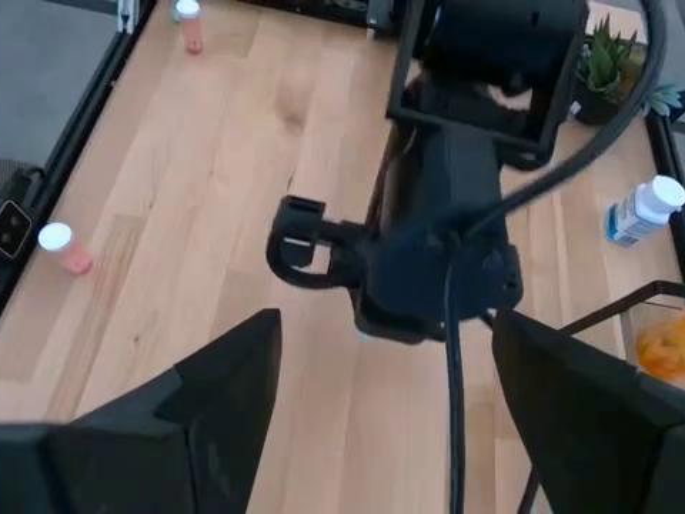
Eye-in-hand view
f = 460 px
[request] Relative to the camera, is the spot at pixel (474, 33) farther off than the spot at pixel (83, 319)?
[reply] No.
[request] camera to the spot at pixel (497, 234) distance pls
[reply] 0.189 m.
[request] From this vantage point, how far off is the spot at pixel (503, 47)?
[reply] 0.205 m.
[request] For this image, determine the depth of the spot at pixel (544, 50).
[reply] 0.204 m.
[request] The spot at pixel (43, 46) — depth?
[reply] 1.654 m.
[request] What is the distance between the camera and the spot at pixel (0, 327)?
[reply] 0.420 m.
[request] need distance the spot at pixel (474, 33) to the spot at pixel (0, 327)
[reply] 0.461 m.
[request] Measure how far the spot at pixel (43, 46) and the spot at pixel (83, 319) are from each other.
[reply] 1.693 m.
